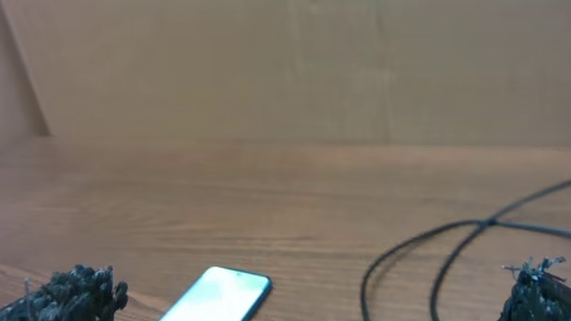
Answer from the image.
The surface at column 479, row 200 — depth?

around 46.2cm

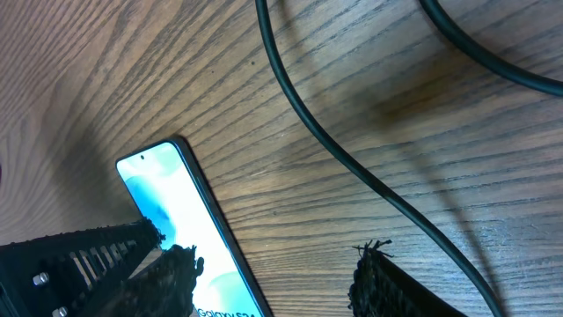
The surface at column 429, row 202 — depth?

around 13.2cm

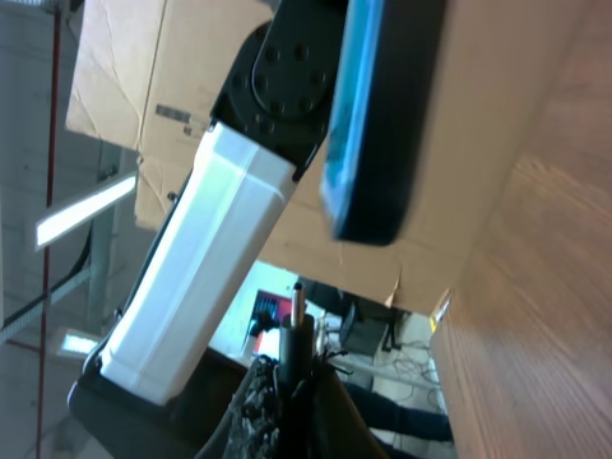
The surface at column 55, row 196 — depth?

around 344.2cm

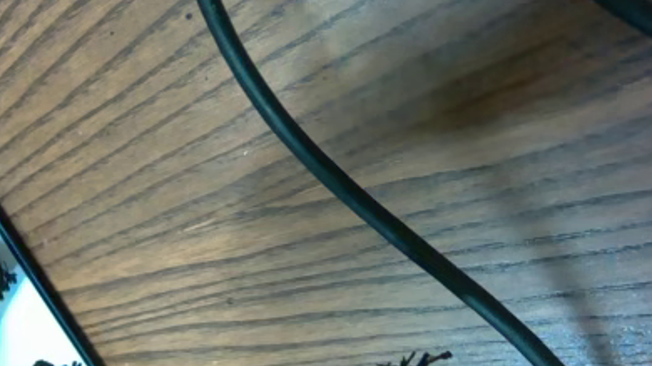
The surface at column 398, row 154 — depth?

around 13.9cm

